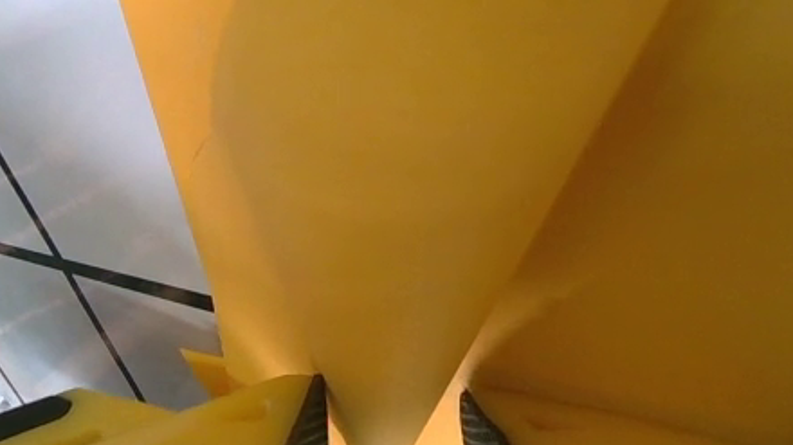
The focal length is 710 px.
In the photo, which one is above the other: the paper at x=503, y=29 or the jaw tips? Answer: the paper at x=503, y=29
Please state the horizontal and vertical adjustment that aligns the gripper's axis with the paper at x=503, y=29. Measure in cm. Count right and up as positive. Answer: [0.7, 5.4]
